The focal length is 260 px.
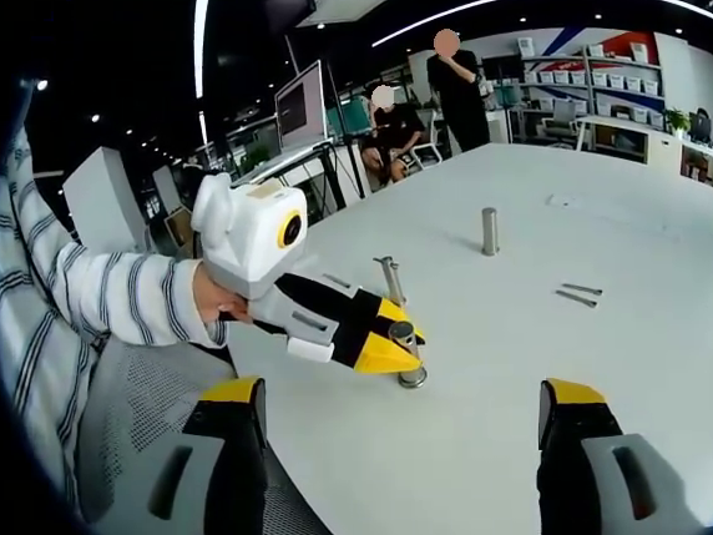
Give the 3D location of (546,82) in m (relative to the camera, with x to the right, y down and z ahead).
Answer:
(3.254, -3.370, 2.955)

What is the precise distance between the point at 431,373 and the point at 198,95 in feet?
17.320

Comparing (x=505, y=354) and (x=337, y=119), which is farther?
(x=337, y=119)

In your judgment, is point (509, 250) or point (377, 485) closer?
point (377, 485)

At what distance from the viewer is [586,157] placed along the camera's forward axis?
1.882 ft

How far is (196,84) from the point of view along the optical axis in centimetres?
309.4

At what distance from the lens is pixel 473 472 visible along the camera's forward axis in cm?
13.3

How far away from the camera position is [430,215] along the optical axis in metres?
0.493

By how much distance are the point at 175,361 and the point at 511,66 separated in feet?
13.990

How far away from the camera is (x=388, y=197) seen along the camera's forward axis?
2.138ft

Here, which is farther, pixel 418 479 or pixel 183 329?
pixel 183 329

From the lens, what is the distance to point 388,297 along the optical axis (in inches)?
12.94

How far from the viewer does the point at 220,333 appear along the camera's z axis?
0.227 metres

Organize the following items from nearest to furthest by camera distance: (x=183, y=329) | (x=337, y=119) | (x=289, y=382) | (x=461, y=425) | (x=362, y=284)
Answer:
(x=461, y=425)
(x=183, y=329)
(x=289, y=382)
(x=362, y=284)
(x=337, y=119)

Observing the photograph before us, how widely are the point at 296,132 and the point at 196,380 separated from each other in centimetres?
77.3

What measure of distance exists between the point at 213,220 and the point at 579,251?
411 millimetres

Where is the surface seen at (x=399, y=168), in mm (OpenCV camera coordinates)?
(358, -856, 2176)

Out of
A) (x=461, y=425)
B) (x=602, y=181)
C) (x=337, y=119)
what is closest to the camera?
(x=461, y=425)

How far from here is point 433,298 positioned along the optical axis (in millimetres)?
301

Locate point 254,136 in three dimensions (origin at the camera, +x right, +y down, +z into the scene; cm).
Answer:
(-199.2, -244.6, 435.3)

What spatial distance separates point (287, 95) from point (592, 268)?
0.952m

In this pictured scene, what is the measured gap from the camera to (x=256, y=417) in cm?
8.5

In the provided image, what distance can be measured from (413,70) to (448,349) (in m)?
6.187
